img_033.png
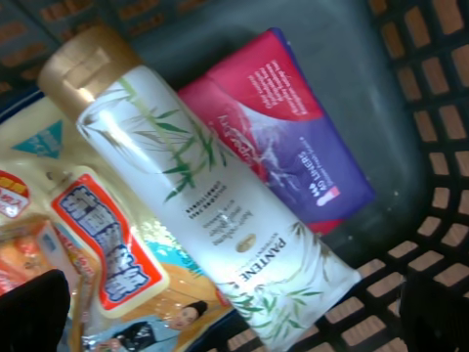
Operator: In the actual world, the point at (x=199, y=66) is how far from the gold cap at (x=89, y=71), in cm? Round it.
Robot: 11 cm.
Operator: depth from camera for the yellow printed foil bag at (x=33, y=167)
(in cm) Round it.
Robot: 19 cm.
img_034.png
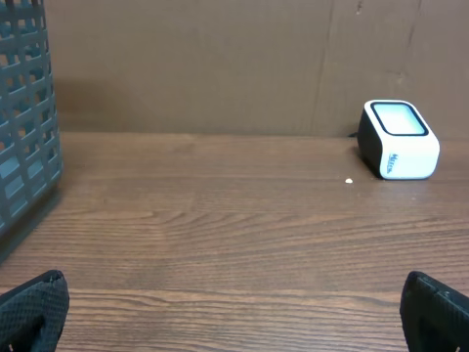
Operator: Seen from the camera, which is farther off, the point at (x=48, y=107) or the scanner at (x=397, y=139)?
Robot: The scanner at (x=397, y=139).
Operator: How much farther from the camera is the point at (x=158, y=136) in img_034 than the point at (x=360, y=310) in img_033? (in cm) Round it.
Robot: 53 cm.
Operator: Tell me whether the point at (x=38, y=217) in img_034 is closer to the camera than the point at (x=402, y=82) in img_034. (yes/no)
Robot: Yes.
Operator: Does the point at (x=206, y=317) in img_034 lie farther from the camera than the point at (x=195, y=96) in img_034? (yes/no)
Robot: No.
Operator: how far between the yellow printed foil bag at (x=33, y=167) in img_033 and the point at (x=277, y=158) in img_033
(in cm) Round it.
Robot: 15 cm.
